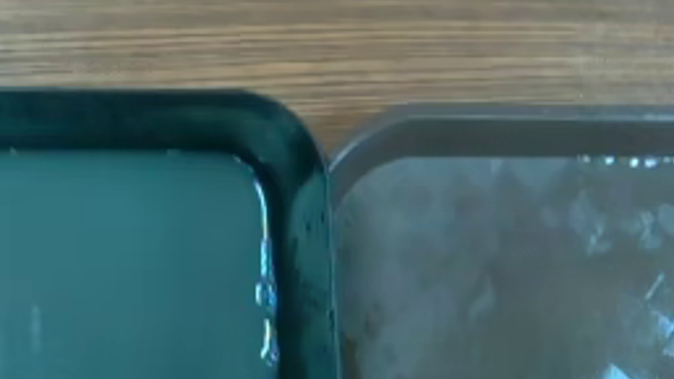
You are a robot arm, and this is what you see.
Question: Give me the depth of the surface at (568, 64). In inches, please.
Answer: That's 12.0 in.

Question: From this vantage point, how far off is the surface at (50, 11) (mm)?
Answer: 253 mm.

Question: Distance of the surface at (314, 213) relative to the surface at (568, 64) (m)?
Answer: Roughly 0.116 m in a straight line.

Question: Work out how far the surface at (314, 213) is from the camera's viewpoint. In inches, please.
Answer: Estimated at 9.7 in.

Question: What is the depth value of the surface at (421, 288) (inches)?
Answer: 10.7 in from the camera.

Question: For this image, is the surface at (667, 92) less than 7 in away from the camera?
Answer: no

